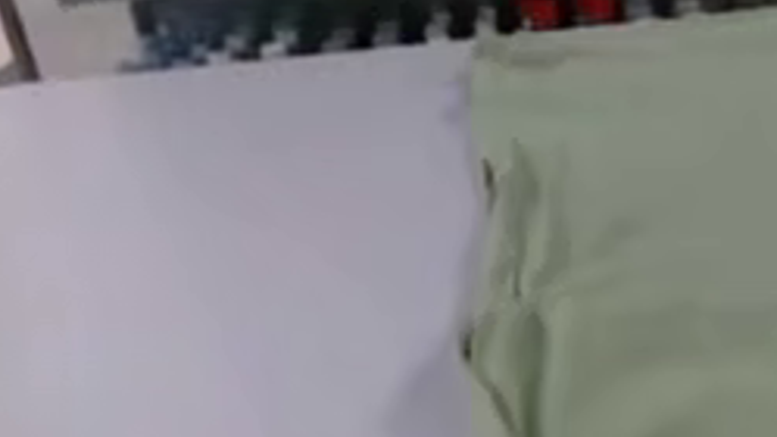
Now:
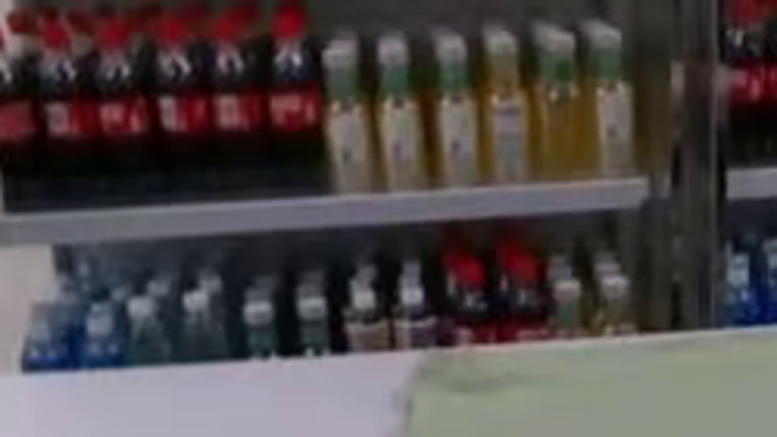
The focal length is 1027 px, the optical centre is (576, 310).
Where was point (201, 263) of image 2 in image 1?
[276, 17]
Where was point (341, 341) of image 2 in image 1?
hidden
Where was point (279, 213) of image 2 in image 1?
out of view
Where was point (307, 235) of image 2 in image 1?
out of view
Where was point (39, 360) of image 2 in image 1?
hidden
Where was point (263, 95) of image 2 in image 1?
out of view
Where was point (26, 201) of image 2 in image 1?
out of view
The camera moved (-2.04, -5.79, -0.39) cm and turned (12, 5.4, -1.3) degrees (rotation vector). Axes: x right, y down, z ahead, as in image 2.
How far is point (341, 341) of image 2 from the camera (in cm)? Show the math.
Match in image 1: hidden, so can't triangulate
Estimated depth ≈ 147.5 cm
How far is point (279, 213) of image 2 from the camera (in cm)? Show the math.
Match in image 1: out of view, so can't triangulate
Estimated depth ≈ 135.2 cm
